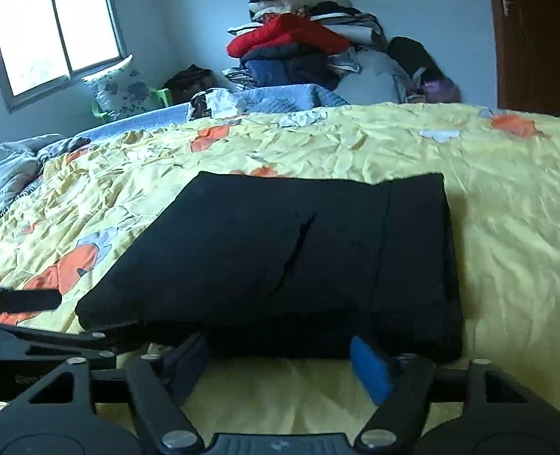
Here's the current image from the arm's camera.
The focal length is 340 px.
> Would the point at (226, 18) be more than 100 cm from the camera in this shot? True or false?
true
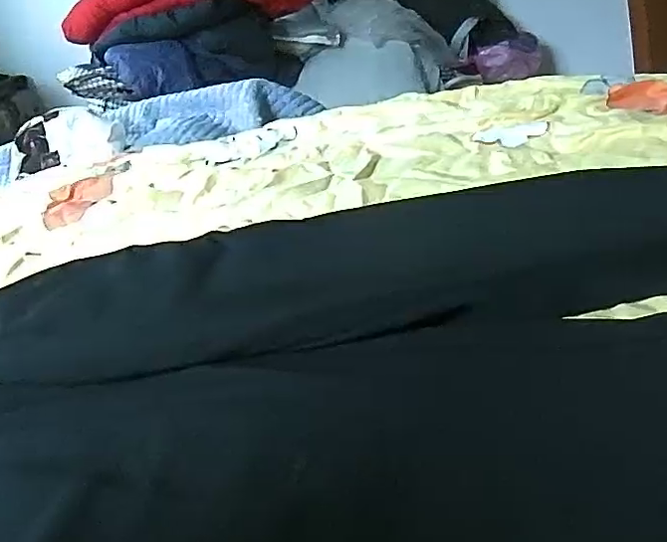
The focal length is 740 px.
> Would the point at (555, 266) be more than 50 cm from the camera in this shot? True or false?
false
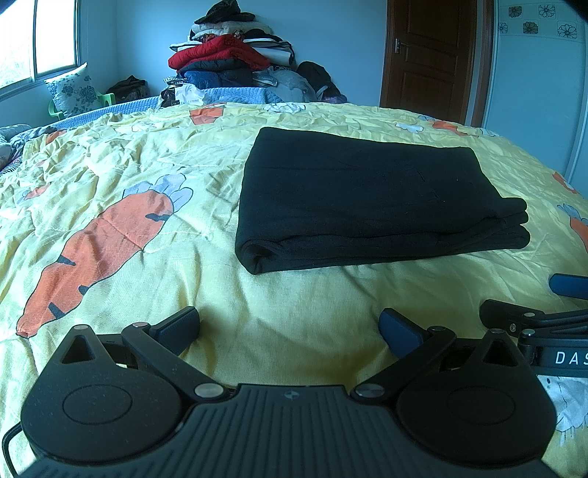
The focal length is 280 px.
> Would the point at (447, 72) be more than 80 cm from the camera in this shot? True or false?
true
